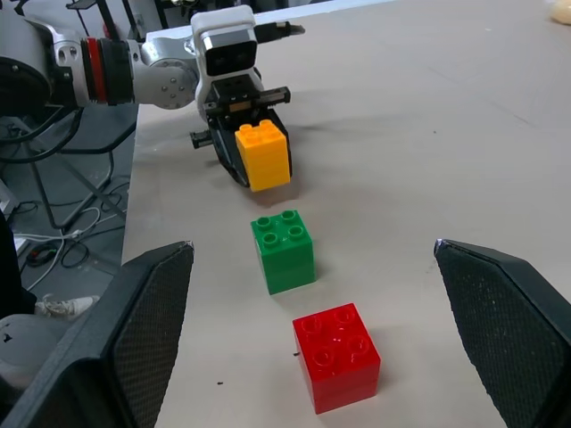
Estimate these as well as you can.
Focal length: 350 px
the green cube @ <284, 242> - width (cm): 3
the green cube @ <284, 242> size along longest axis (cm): 5
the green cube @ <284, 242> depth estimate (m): 0.20
